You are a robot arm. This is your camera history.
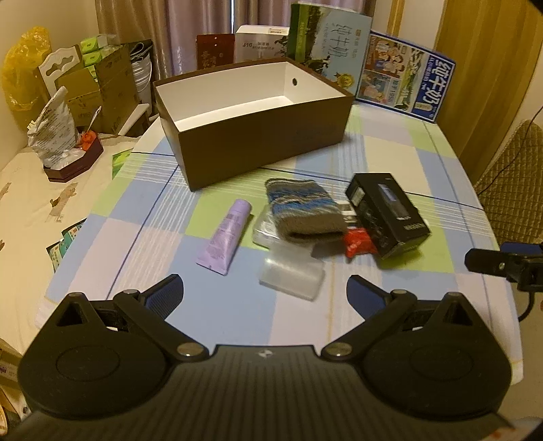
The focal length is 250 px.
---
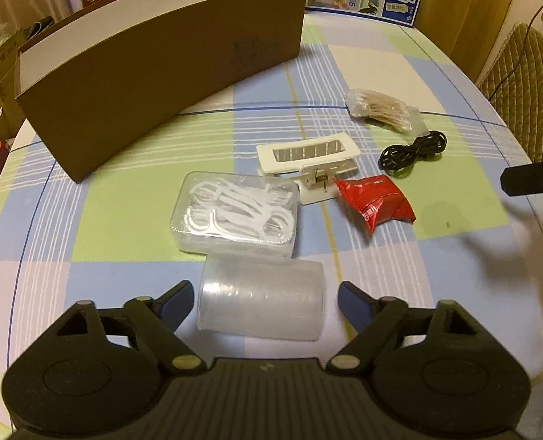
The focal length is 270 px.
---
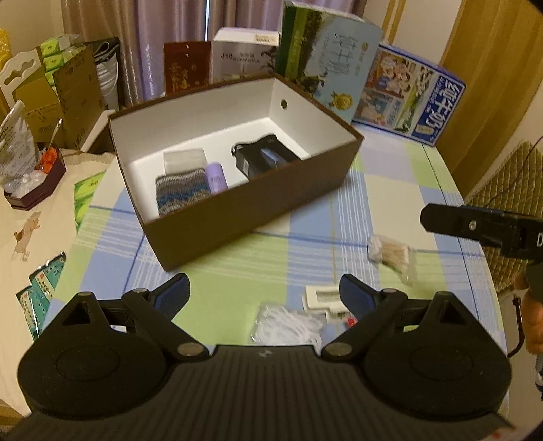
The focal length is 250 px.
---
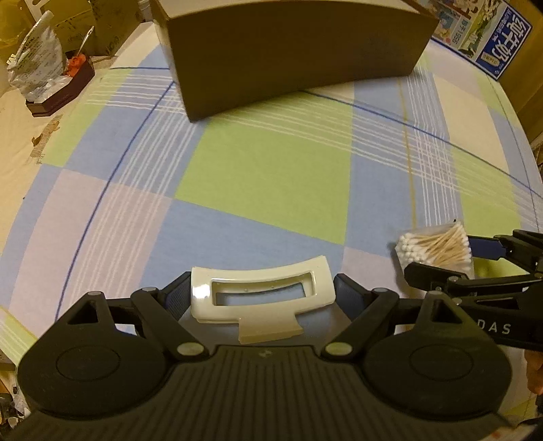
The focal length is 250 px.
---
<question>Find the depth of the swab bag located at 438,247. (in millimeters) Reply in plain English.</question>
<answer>166mm from the camera.</answer>
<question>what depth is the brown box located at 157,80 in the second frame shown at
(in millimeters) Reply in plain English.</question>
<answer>It's about 218mm away.</answer>
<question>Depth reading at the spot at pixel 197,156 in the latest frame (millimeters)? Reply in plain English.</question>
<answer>The camera is 224mm from the spot at pixel 197,156 in the latest frame.</answer>
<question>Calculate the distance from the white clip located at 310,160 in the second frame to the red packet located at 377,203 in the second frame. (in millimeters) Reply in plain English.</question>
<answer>63mm or so.</answer>
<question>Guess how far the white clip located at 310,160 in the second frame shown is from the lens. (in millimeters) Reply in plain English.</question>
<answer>Somewhere near 209mm.</answer>
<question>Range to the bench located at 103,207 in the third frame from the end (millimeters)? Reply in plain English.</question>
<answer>Looks like 212mm.</answer>
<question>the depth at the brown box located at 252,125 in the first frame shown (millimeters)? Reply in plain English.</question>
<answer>Roughly 373mm from the viewpoint.</answer>
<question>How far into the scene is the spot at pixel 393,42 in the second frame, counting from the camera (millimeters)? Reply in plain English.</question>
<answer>It's about 409mm away.</answer>
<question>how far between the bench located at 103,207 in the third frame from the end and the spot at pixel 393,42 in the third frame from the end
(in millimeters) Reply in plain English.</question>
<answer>About 557mm.</answer>
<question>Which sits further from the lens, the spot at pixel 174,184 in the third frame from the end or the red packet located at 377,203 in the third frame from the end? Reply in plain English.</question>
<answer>Probably the spot at pixel 174,184 in the third frame from the end.</answer>
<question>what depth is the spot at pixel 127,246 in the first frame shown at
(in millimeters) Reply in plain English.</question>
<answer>About 338mm from the camera.</answer>
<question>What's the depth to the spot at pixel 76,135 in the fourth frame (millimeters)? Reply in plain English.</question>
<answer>That's 229mm.</answer>
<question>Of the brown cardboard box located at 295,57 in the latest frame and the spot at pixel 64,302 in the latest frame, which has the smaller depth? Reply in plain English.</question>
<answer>the spot at pixel 64,302 in the latest frame</answer>
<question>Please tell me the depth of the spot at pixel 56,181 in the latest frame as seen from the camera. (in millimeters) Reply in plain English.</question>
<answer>The depth is 204mm.</answer>
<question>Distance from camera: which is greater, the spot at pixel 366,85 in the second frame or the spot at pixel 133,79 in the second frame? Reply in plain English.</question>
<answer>The spot at pixel 366,85 in the second frame is more distant.</answer>
